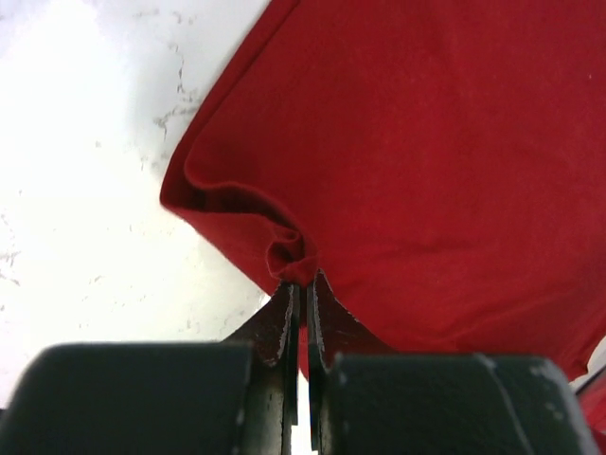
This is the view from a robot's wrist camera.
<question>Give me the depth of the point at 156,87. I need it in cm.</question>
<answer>17 centimeters</answer>
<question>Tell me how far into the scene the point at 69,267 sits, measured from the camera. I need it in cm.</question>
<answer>19 centimeters</answer>
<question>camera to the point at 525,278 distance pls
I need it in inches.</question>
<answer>14 inches</answer>
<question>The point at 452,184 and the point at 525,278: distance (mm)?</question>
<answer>161 millimeters</answer>
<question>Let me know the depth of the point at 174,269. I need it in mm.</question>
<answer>219 millimeters</answer>
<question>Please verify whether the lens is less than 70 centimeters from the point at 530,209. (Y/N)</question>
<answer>Y</answer>
